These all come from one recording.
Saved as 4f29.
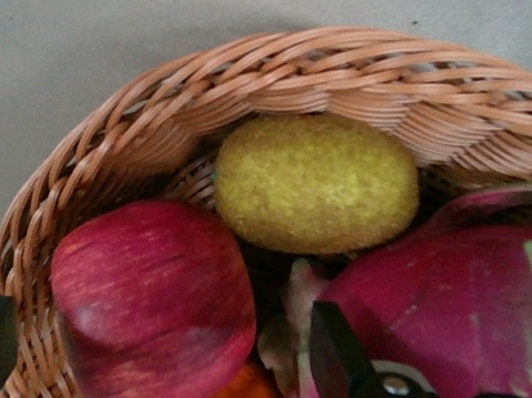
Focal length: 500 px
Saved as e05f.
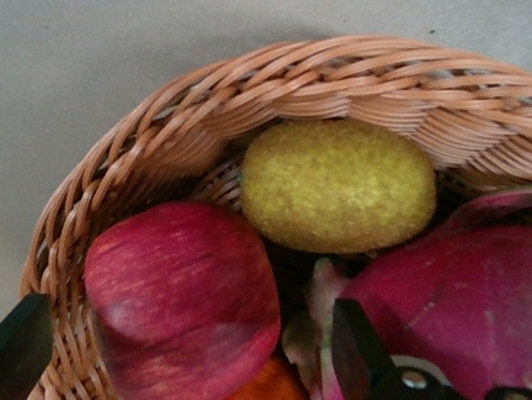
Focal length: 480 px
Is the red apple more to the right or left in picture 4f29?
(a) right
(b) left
(b) left

